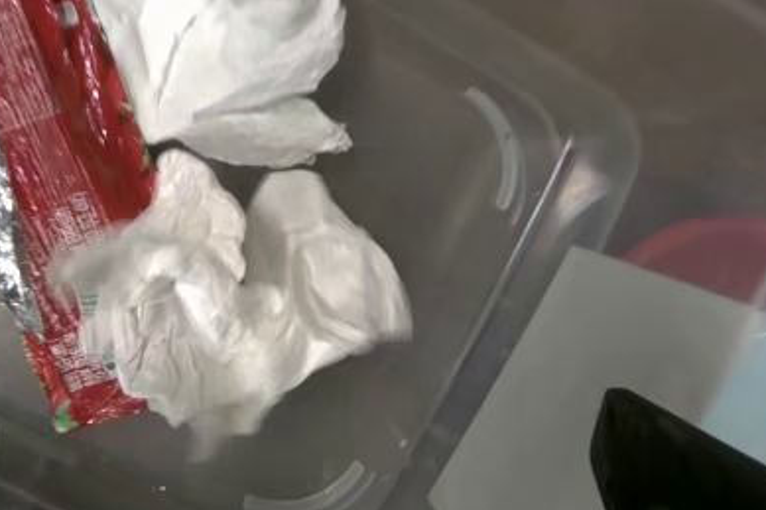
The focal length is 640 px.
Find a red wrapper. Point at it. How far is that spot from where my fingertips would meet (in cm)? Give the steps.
Where the fingertips would meet: at (286, 423), depth ≈ 9.5 cm
Red wrapper: at (69, 138), depth ≈ 16.5 cm
Forward = object depth − fingertip depth = 16.5 − 9.5 = 7.0 cm
Right of the fingertips ≈ -5.7 cm
Down from the fingertips ≈ -4.9 cm
Distance = √(forward² + right² + down²) = √(7.0² + (-5.7)² + (-4.9)²) = 10.3 cm
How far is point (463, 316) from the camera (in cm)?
19.8
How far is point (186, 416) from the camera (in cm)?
16.4
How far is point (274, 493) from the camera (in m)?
0.198
